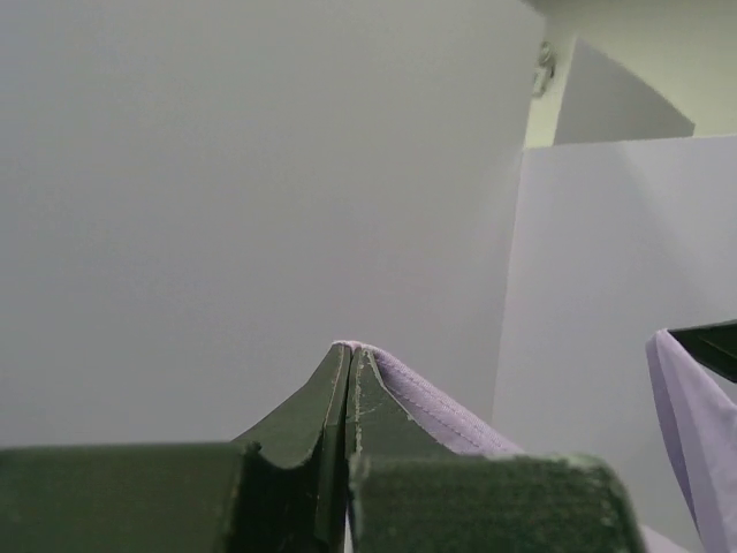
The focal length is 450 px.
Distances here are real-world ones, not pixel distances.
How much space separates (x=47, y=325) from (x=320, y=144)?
39.3 cm

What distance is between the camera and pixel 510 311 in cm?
105.2

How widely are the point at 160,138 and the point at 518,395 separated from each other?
2.995 feet

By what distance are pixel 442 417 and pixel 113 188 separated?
456 millimetres

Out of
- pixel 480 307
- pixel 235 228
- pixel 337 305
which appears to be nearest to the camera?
pixel 235 228

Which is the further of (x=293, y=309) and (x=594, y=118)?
(x=594, y=118)

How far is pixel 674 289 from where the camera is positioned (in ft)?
2.626

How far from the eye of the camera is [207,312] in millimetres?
562

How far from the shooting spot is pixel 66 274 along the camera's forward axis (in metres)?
0.456

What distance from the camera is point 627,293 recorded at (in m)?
0.860

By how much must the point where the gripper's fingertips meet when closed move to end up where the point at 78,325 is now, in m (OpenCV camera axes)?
(-0.306, 0.023, 0.322)

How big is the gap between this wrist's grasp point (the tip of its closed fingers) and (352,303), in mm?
578

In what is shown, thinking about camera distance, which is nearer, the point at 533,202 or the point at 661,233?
the point at 661,233

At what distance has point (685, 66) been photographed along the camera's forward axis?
2.300m

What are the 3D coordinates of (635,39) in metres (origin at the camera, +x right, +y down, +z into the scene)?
(1.427, -1.324, 2.444)

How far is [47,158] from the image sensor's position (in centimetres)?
42.9

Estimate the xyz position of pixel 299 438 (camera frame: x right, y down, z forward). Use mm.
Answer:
(-13, 27, 76)

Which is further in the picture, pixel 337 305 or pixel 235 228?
pixel 337 305

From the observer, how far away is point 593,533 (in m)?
0.030

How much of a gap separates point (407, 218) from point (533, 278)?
0.390 m

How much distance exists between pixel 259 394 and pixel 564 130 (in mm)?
845

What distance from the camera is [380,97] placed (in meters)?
0.688

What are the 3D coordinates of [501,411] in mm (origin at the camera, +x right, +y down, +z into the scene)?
(307, 322, 1094)

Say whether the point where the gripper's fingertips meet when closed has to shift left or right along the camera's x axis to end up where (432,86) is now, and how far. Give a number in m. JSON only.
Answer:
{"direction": "right", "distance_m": 0.104}

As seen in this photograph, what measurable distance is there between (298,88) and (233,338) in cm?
34.2

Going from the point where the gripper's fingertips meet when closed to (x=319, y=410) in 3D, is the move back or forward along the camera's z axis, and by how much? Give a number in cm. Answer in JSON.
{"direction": "back", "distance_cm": 5.8}

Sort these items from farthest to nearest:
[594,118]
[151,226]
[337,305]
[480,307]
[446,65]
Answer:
[594,118], [480,307], [446,65], [337,305], [151,226]
